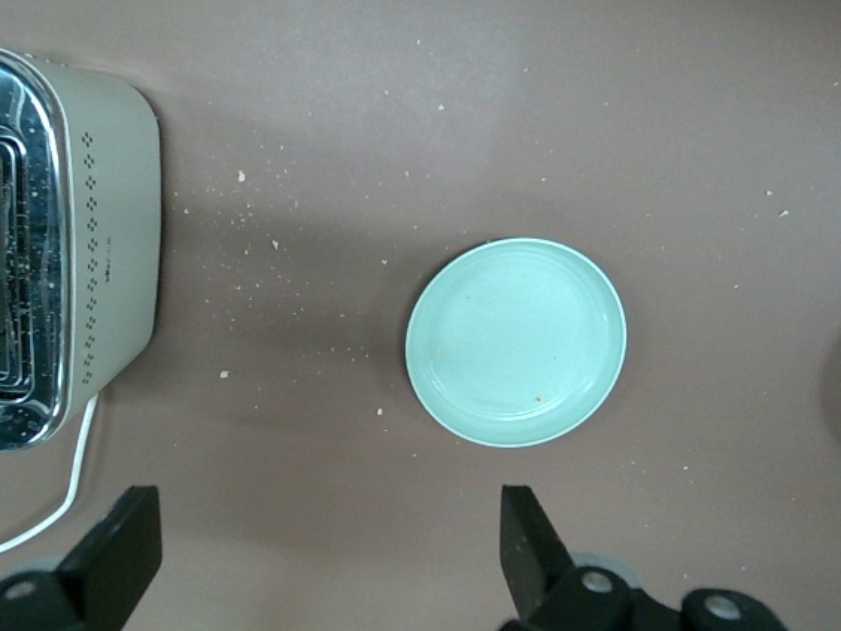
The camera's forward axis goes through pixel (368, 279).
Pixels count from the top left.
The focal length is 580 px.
What move, in cm along the camera axes (x forward, y right, z up), would bring the gripper's fingertips exactly to the toaster? (15.2, -18.0, 13.1)
